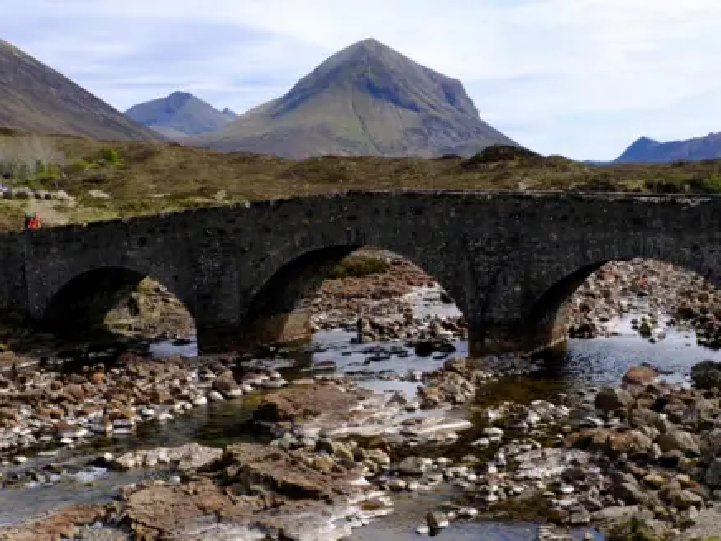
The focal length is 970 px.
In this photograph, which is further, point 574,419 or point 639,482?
point 574,419

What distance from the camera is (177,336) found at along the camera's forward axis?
130ft

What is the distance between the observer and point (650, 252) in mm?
27332

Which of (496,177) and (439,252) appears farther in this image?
(496,177)

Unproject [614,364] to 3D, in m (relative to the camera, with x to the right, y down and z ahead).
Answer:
(7.70, 2.86, 29.18)

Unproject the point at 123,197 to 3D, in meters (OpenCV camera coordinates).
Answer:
(-16.46, -5.06, 68.98)

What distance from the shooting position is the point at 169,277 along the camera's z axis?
119ft

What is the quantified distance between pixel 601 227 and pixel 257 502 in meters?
14.8

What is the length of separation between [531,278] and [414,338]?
7.09 metres

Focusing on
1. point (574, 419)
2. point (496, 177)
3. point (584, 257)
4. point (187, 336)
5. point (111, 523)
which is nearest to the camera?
point (111, 523)

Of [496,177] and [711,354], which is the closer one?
[711,354]

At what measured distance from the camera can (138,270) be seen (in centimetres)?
3675

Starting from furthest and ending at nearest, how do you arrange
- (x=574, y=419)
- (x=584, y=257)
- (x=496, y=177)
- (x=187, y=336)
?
(x=496, y=177)
(x=187, y=336)
(x=584, y=257)
(x=574, y=419)

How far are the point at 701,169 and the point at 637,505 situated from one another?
60914 millimetres

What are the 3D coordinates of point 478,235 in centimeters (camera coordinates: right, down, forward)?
(376, -111, 3087)

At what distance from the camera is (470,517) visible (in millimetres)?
16804

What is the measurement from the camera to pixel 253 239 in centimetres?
3477

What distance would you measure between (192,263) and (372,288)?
13845 millimetres

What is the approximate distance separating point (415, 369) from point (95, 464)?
37.7 feet

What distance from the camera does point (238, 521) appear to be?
56.0 feet

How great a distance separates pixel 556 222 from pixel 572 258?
1215mm

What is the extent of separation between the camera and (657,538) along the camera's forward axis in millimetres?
14543

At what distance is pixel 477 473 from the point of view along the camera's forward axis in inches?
752
